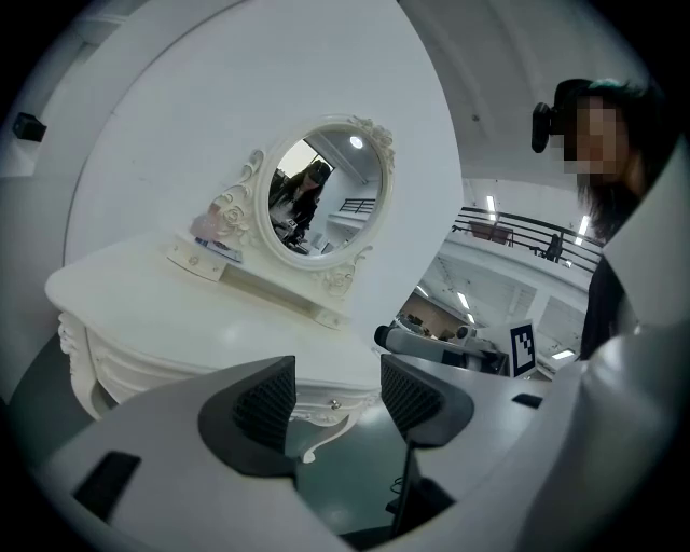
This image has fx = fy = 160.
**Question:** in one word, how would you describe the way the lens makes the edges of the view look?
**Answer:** distorted

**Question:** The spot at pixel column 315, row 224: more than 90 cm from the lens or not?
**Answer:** Nope.

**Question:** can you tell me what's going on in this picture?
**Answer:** a gripper with two dark ridged jaws is in front of a white vanity table with an ornate oval mirror, and someone wearing headgear is standing off to the right.

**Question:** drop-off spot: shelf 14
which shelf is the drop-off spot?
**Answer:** it's shelf 14

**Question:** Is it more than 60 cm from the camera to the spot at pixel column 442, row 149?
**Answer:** Yep.

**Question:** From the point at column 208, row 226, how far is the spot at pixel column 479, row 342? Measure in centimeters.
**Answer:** 60 cm

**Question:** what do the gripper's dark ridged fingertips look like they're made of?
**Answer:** they look like black rubber or plastic.

